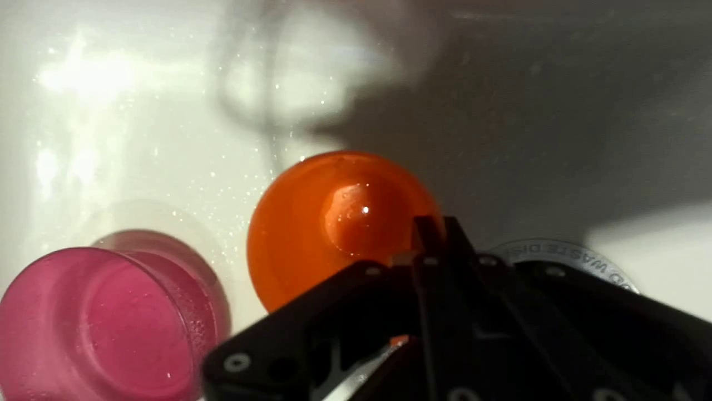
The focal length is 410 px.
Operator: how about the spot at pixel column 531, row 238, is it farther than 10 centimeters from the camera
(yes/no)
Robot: yes
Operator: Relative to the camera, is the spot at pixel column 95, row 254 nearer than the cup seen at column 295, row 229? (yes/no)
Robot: no
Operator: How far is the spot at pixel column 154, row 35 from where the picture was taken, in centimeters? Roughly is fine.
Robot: approx. 25 centimeters
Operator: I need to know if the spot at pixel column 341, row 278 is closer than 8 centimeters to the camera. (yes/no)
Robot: no
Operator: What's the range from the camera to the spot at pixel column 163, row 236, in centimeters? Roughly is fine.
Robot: approx. 26 centimeters
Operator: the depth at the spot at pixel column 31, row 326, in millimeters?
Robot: approx. 242 millimeters
